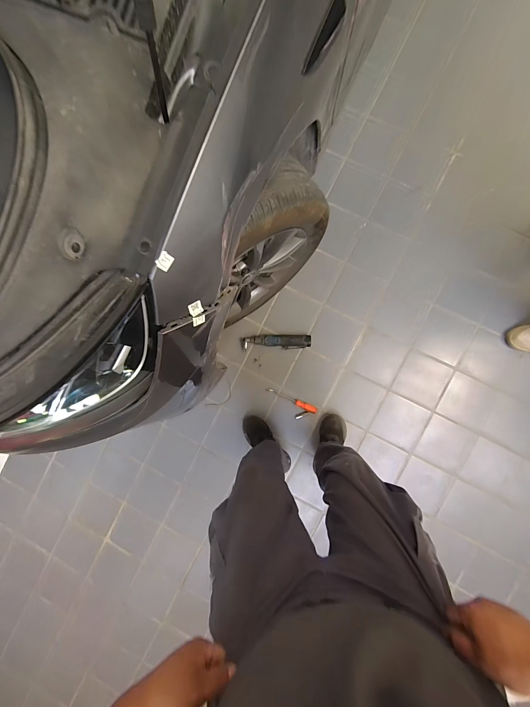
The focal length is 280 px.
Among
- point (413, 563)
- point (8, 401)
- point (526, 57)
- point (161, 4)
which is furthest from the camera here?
point (526, 57)

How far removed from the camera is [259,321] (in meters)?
1.31

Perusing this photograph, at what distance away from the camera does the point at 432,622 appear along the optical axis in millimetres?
403

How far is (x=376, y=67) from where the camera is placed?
51.00 inches

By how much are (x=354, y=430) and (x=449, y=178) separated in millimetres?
1207

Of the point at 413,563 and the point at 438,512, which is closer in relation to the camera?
the point at 413,563

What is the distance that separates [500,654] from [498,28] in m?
2.19

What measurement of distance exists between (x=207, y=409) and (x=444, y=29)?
2.07m

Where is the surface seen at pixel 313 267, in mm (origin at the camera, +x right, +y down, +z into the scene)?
(219, -382, 1244)

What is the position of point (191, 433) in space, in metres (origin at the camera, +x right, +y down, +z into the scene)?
(-0.345, 0.377, 1.327)

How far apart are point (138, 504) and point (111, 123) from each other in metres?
1.50

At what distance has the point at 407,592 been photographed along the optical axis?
1.453 ft

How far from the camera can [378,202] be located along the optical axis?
4.255 ft

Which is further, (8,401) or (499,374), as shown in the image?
(499,374)

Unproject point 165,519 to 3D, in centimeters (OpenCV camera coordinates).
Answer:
(-47.3, 79.4, 135.2)

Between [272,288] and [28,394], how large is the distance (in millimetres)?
909

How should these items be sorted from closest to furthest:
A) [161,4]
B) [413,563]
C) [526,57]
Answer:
[161,4] < [413,563] < [526,57]

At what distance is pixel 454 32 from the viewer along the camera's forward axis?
49.95 inches

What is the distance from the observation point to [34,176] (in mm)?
410

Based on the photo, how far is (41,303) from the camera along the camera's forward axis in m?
0.46

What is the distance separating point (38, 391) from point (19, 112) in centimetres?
42.0

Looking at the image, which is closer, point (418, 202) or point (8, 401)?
point (8, 401)

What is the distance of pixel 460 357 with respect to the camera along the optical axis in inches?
49.10
